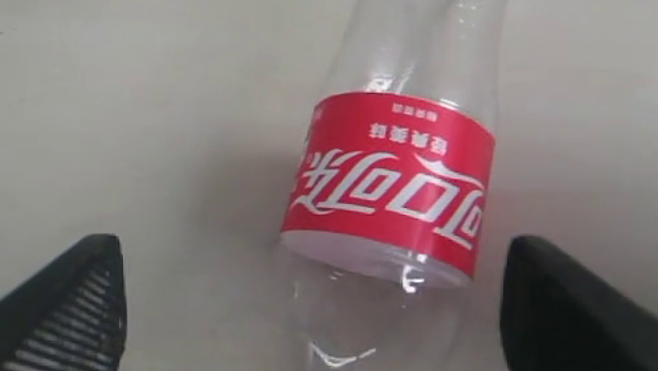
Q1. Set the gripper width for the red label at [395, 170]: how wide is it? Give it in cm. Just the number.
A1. 5.8

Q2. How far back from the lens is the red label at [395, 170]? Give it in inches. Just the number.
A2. 7.6

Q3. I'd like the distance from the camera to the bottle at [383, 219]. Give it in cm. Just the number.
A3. 18.6

